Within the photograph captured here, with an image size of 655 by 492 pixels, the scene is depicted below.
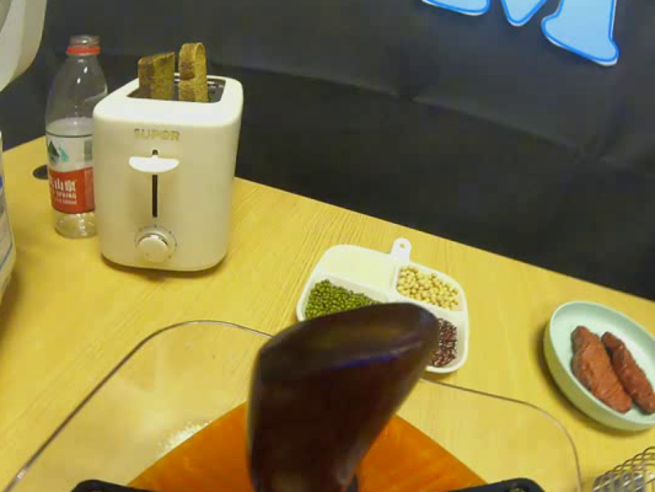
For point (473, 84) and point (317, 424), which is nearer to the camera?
point (317, 424)

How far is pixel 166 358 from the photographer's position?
257mm

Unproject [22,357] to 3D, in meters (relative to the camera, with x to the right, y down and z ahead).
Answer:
(-0.217, 0.095, 0.212)

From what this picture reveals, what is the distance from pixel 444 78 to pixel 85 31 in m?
0.585

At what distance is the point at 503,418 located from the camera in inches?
10.39

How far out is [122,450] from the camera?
18.3 cm

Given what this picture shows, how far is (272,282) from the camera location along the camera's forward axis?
361mm

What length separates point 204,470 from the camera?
0.277ft

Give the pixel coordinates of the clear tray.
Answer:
[68, 450]

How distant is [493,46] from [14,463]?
2.356 ft

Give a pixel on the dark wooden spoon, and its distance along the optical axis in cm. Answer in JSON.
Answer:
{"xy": [332, 401], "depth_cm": 6.0}

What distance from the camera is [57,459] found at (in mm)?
159

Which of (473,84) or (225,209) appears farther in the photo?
(473,84)

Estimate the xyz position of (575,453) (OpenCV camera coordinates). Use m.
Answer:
(0.204, 0.192, 0.232)

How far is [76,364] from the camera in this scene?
0.741 ft

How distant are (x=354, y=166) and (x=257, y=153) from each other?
0.152 m

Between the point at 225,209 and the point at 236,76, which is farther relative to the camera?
the point at 236,76

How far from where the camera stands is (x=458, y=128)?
54.1 centimetres

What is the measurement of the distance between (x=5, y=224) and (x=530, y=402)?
437 millimetres
